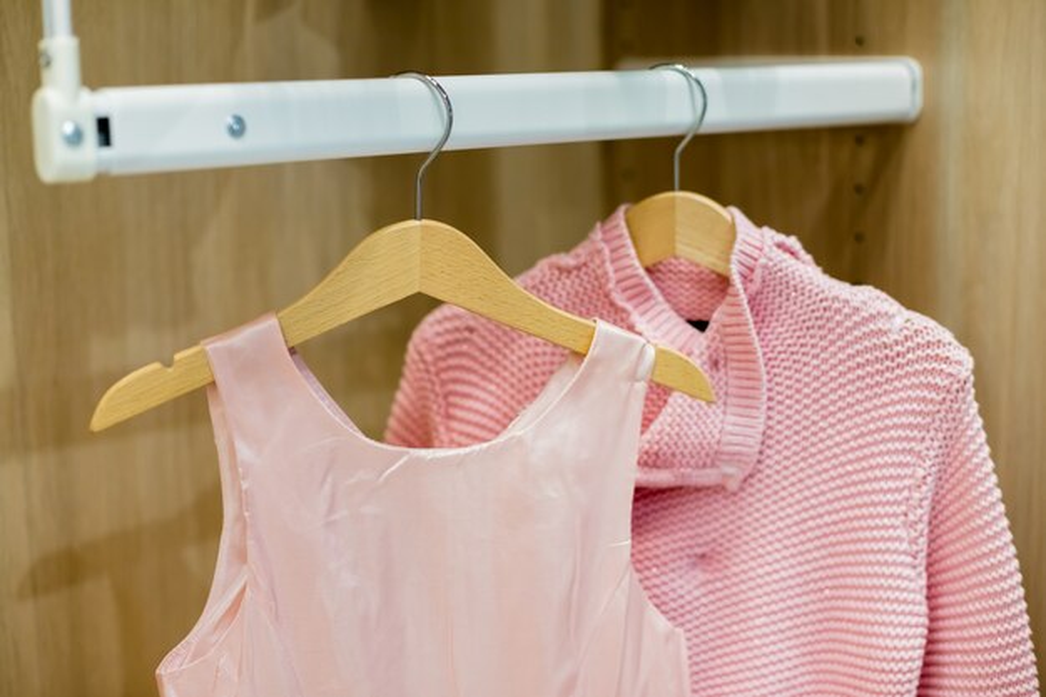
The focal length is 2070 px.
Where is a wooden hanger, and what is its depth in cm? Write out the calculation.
Pixel: (386, 284)
Opposite edges: (101, 400), (682, 355)
Apparent span = sqrt((682 - 101)^2 + (400 - 355)^2) = 583 px
Physical span ≈ 40.1 cm
Distance = focal length * physical span / apparent span = 2070 * 40.1 / 583 = 142.4 cm
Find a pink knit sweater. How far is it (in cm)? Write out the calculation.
Pixel: (777, 468)
Opposite edges: (441, 308), (1033, 659)
Apparent span = sqrt((1033 - 441)^2 + (659 - 308)^2) = 688 px
Physical span ≈ 53.2 cm
Distance = focal length * physical span / apparent span = 2070 * 53.2 / 688 = 160.1 cm
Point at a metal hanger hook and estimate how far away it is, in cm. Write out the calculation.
Pixel: (441, 139)
Opposite edges: (420, 219), (435, 79)
Apparent span = sqrt((435 - 420)^2 + (219 - 79)^2) = 141 px
Physical span ≈ 9.7 cm
Distance = focal length * physical span / apparent span = 2070 * 9.7 / 141 = 142.4 cm
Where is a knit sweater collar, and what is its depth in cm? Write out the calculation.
Pixel: (704, 346)
Opposite edges: (627, 206), (731, 487)
Apparent span = sqrt((731 - 627)^2 + (487 - 206)^2) = 300 px
Physical span ≈ 23.3 cm
Distance = focal length * physical span / apparent span = 2070 * 23.3 / 300 = 160.8 cm
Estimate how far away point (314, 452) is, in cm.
143.7
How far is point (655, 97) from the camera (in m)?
1.558
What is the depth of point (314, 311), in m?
1.421
